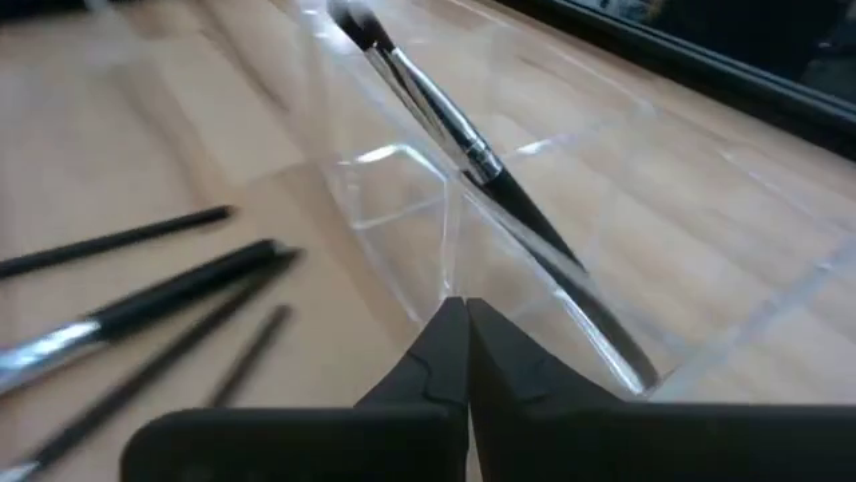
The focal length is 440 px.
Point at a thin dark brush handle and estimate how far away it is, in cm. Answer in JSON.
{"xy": [51, 256], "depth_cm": 17.5}
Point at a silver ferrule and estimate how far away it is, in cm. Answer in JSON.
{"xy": [70, 342], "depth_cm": 14.5}
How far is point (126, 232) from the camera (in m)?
0.185
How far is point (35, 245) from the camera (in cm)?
18.2
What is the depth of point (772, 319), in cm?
16.9
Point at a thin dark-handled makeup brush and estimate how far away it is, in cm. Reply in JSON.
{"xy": [87, 422], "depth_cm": 13.3}
